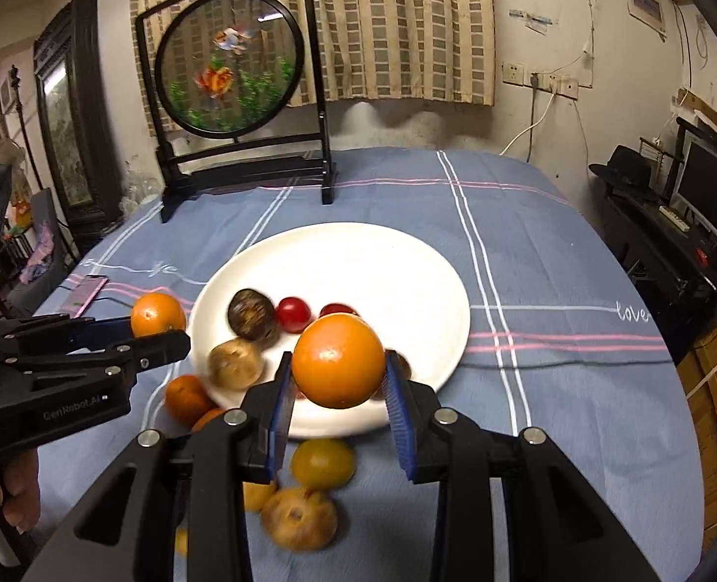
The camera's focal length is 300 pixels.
> Is the spot at (258, 125) nearer the camera than the spot at (551, 98), or is it the reverse?
The spot at (258, 125)
> Estimate the camera's range to the spot at (561, 118).
83.5 centimetres
> Which would the camera see as farther away: the spot at (333, 183) or the spot at (471, 409)?
The spot at (333, 183)
> Please tell me the depth of the spot at (331, 104) as seen from the camera.
97.4 centimetres
> Find the depth of the spot at (267, 102).
43.2 centimetres
> Report the point-to-point distance between the spot at (333, 183) and the spot at (551, 98).
100.2 centimetres
